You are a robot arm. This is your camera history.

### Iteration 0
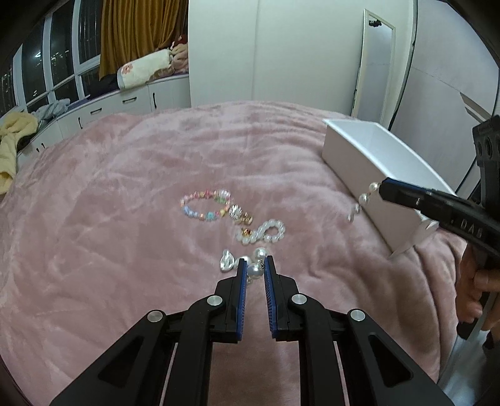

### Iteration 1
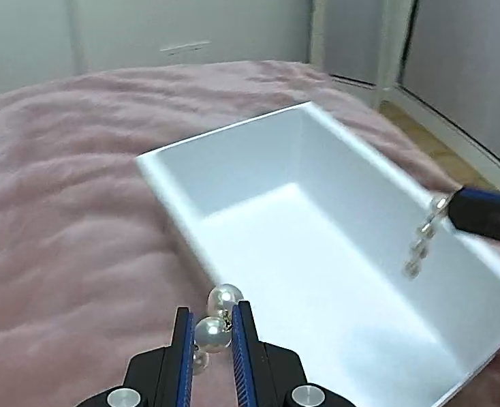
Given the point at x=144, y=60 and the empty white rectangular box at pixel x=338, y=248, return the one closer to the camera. The empty white rectangular box at pixel x=338, y=248 is the nearer one.
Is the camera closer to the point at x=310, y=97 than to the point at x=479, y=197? No
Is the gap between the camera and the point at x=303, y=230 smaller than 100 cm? Yes
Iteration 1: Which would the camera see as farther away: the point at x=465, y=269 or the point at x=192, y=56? The point at x=192, y=56, by depth.
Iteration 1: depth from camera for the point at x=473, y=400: Looks like 27.2 cm.
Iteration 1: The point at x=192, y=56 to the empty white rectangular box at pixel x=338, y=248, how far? About 113.5 cm.
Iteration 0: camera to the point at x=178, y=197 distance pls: Estimated at 30.2 cm.
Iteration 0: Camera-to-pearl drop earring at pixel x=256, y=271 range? It's 11.8 cm away.
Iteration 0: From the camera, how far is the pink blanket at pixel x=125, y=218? About 25.8 cm from the camera.
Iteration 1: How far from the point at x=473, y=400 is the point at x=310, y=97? I get 43.3 cm.
